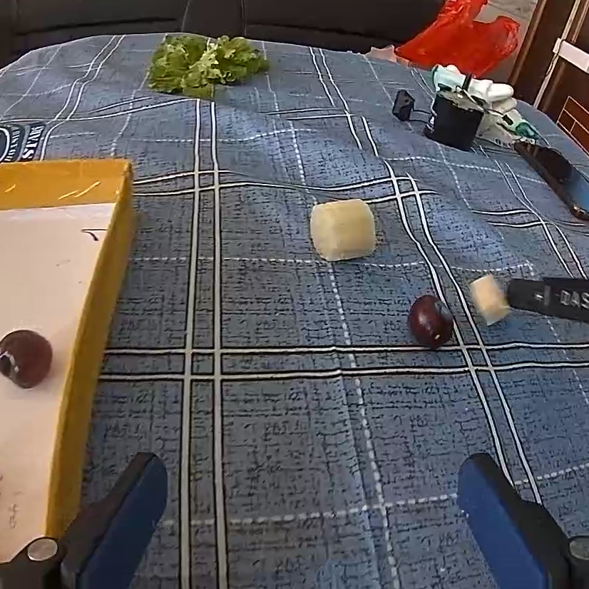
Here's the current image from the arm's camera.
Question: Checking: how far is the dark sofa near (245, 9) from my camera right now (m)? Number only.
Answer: 1.107

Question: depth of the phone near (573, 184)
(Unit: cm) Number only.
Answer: 41.9

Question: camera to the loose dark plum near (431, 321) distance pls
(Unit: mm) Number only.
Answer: 237

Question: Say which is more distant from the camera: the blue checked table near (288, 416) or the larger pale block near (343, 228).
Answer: larger pale block

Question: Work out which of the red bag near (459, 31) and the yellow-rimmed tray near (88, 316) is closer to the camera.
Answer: yellow-rimmed tray

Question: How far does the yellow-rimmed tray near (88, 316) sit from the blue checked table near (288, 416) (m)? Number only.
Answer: 0.100

